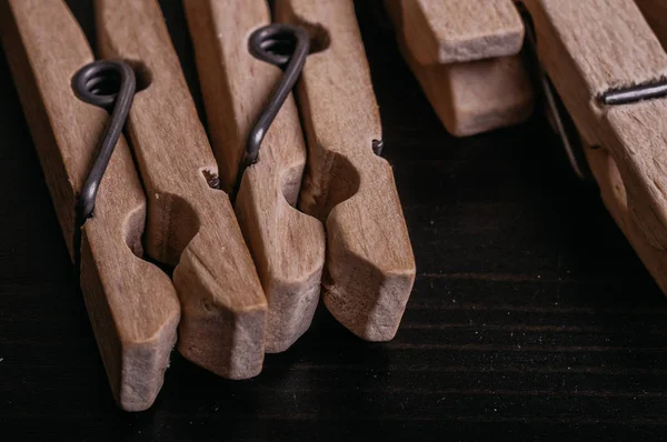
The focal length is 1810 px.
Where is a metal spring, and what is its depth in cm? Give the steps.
Location: (115, 100)
Edges: (77, 269), (112, 60)
Size in pixels = √((112 - 77)² + (269 - 60)²) = 212 px
True size ≈ 1.7 cm
Distance from the camera = focal length · true size / size in pixels = 1810 · 1.7 / 212 = 14.5 cm
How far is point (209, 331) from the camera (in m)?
0.14
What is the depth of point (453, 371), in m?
0.14
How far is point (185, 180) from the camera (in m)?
0.14
